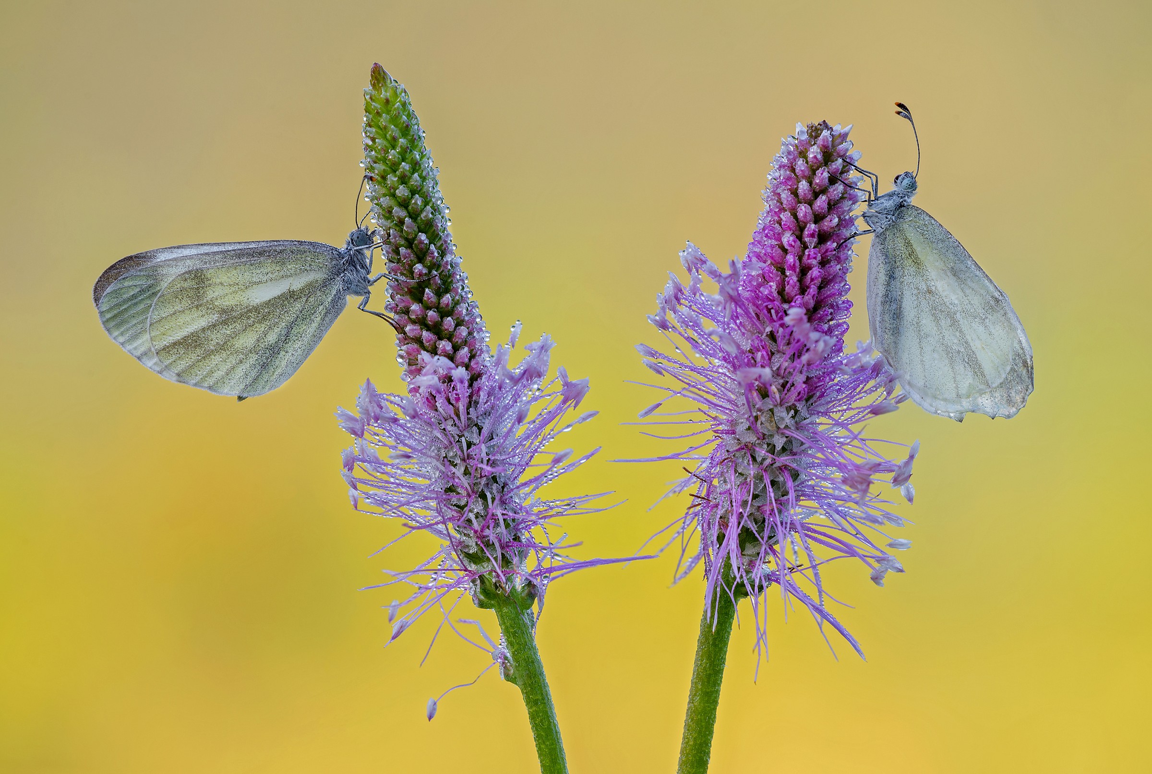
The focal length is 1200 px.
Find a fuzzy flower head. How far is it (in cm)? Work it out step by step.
Pixel: (453, 410)
Endpoints: (379, 69), (504, 663)
Size in the image = √((504 − 379)² + (663 − 69)²) = 607 px
Physical size ≈ 5.0 cm
Depth = focal length × physical size / size in the image = 1200 × 5.0 / 607 = 9.9 cm
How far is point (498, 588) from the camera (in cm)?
9.7
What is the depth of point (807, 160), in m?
0.093
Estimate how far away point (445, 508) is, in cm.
10.0
